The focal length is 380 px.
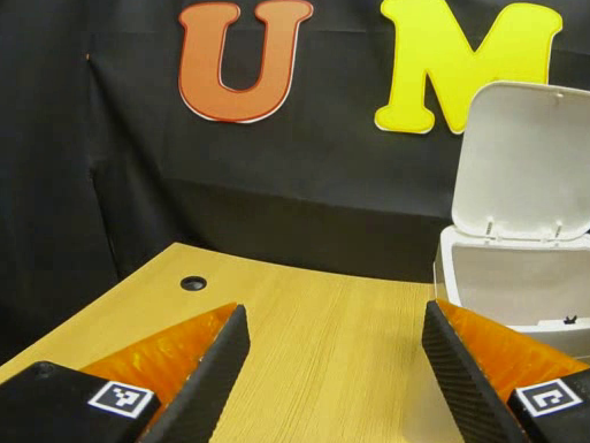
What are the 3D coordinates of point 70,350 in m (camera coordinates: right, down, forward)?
(-0.323, 0.223, 0.427)

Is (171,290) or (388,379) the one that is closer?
(388,379)

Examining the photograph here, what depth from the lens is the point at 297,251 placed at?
0.77 m

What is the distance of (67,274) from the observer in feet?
2.70

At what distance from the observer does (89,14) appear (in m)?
0.64

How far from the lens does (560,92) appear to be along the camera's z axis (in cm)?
26.5

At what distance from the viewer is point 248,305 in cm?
59.5

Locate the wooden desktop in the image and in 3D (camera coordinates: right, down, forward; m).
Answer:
(324, 381), at (0.031, 0.240, 0.441)

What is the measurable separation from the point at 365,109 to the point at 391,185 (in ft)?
0.54

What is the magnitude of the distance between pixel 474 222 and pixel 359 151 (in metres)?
0.32

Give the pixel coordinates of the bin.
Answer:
(543, 295)

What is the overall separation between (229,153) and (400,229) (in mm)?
375

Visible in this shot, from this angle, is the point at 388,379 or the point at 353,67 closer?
the point at 388,379

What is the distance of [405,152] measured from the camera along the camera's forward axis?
24.08 inches

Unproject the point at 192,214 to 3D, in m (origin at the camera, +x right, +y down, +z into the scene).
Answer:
(-0.230, -0.012, 0.807)

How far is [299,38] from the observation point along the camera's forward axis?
57.5 cm

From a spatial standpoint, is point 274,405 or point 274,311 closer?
point 274,405

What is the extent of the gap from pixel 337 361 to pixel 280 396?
10.2 centimetres

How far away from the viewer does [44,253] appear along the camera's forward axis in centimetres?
74.7
